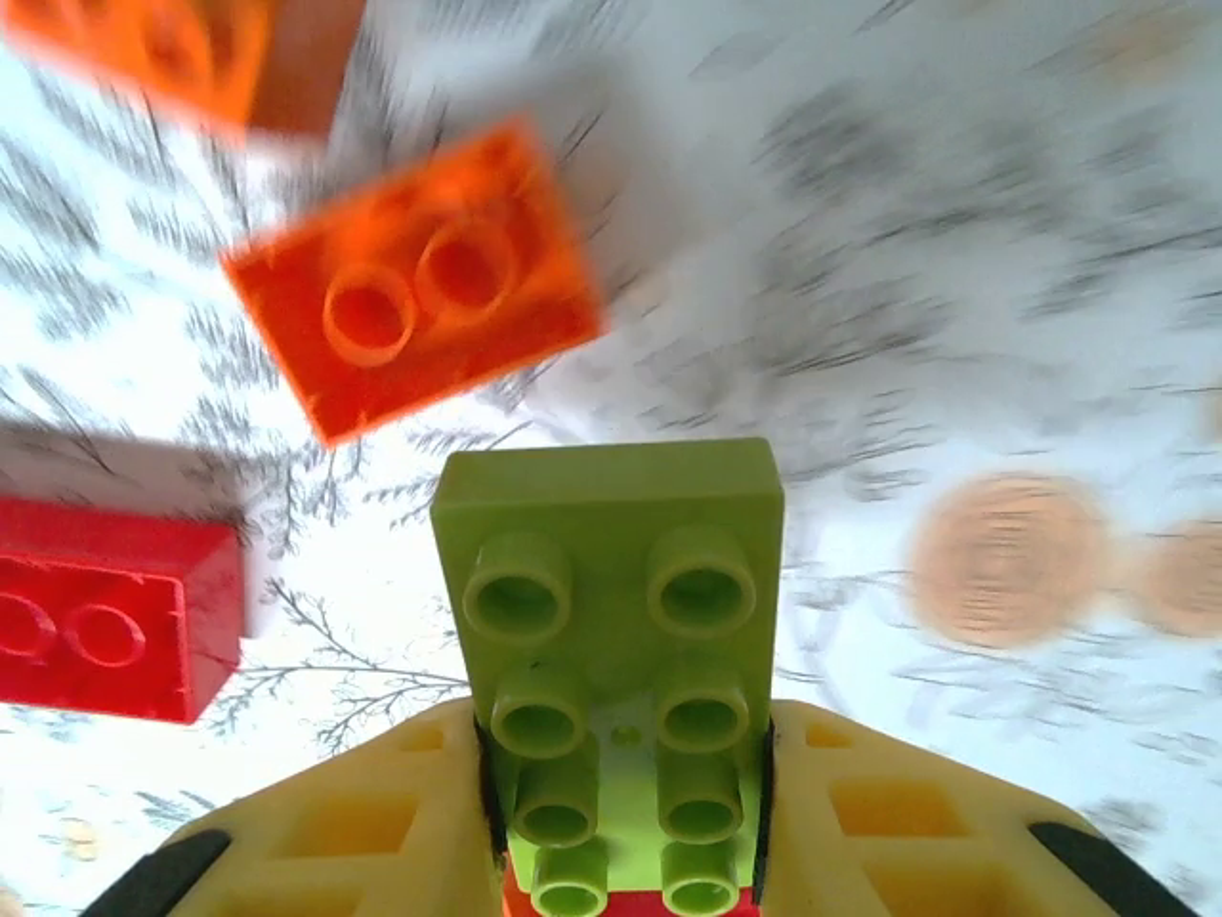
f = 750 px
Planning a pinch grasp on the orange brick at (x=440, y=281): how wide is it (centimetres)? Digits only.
3.0
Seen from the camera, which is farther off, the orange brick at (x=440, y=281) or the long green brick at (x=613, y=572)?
orange brick
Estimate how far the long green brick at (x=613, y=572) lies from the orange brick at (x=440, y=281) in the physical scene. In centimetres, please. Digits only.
5.7
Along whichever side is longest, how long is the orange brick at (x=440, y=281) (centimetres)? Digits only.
4.8
